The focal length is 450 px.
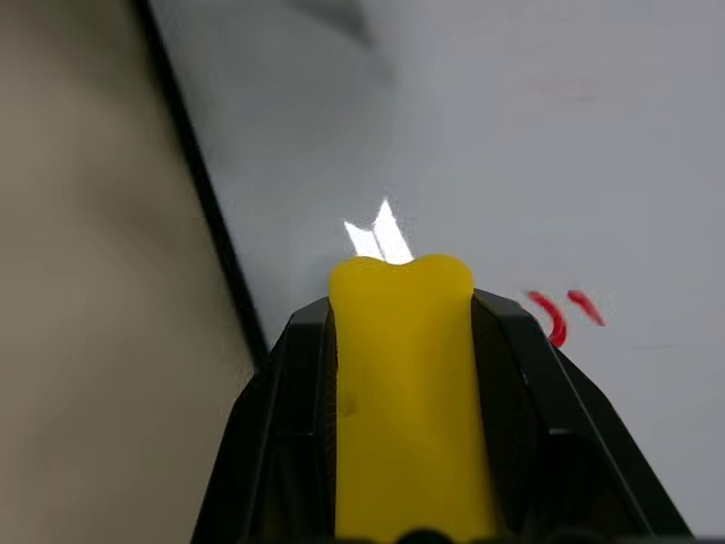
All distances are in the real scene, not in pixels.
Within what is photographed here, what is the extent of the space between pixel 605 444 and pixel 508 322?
0.94 inches

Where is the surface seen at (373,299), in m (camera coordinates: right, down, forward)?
(0.004, 0.006, 0.093)

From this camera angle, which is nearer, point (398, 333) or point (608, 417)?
point (608, 417)

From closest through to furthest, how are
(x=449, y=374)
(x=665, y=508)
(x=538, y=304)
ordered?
(x=665, y=508)
(x=449, y=374)
(x=538, y=304)

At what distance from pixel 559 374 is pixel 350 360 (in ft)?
0.124

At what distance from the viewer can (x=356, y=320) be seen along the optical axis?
91 millimetres

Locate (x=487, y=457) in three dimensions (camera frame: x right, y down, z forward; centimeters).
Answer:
(2.3, 3.2, 7.7)

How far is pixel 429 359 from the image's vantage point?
0.087m

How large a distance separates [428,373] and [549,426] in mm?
28

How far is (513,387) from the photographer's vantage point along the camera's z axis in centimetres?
6.8

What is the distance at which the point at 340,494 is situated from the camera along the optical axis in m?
0.076

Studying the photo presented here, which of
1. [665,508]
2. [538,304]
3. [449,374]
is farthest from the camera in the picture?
[538,304]

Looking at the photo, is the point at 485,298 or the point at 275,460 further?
the point at 485,298

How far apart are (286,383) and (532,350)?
3.9 cm

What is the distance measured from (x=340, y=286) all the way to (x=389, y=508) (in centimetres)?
4.3

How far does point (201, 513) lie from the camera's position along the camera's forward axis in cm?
5.6

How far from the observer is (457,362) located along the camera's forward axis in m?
0.086

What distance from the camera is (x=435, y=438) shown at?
0.258ft

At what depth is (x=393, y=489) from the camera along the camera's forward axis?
75 millimetres

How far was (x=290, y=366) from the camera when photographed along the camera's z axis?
72 millimetres

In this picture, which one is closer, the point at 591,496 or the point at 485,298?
the point at 591,496

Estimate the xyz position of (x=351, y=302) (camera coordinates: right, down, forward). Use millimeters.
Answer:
(-1, 6, 93)
